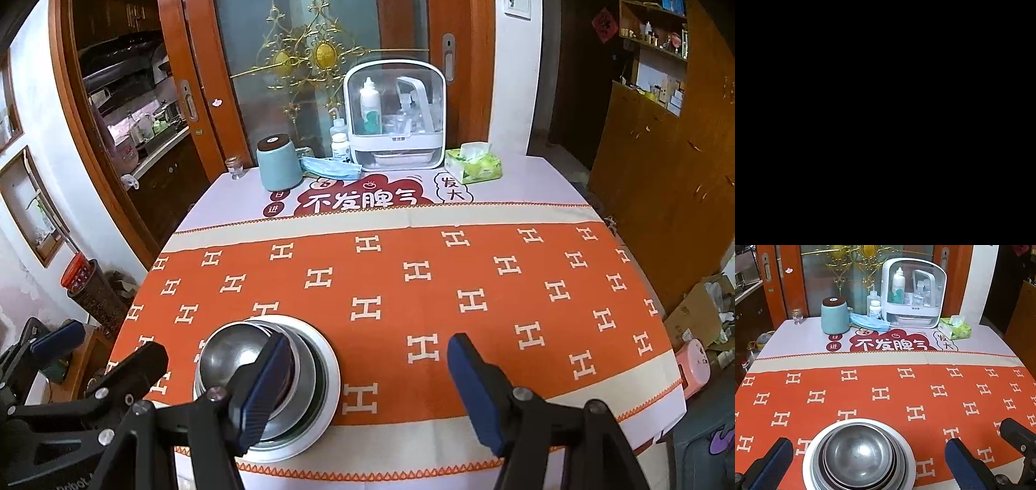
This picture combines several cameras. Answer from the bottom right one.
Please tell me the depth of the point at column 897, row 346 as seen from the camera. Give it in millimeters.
674 millimeters.
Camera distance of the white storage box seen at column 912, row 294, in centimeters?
It's 73.7 centimeters away.
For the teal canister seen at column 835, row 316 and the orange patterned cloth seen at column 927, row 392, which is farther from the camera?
Probably the teal canister.
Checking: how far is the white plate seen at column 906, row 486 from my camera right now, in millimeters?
Estimated at 292 millimeters.
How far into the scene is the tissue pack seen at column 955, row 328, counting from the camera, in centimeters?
Depth: 73.5 centimeters.
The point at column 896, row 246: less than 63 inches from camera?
Yes
